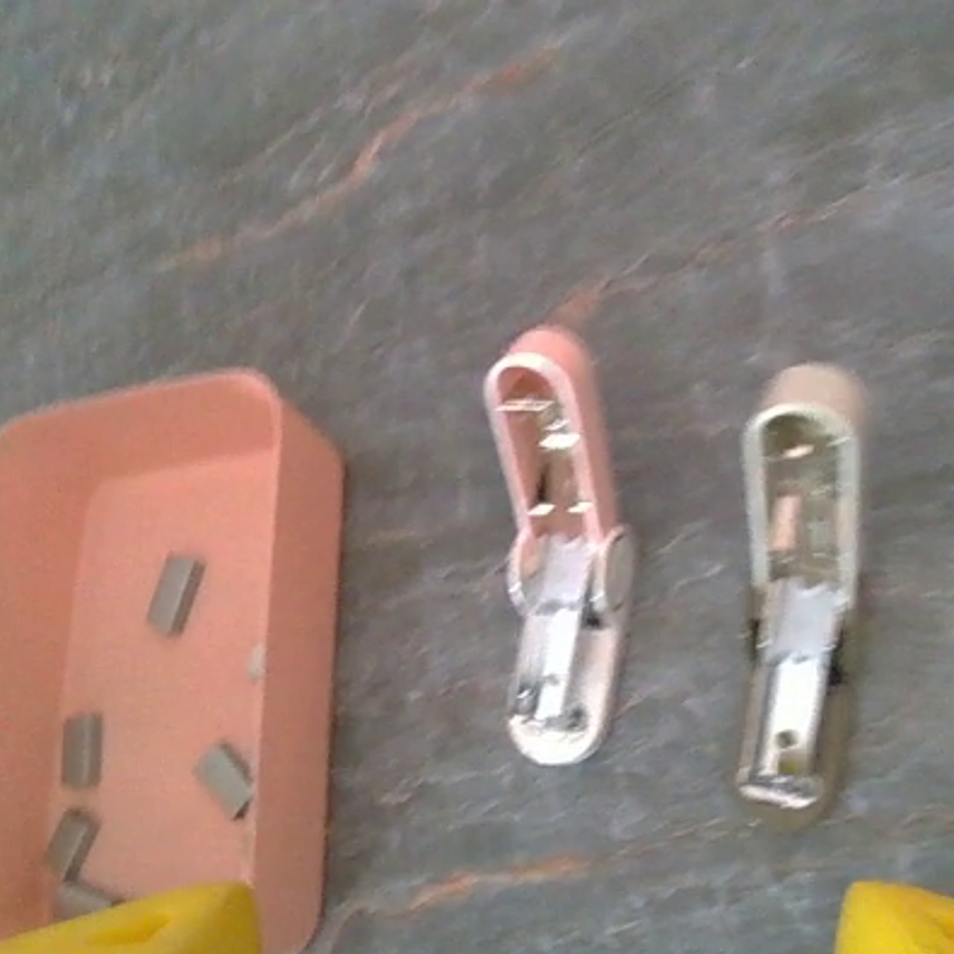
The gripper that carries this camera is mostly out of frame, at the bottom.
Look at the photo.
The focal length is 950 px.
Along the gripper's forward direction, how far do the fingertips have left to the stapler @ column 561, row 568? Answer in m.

0.161 m

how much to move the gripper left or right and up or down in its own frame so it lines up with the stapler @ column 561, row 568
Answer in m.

0.004 m to the right / 0.038 m down

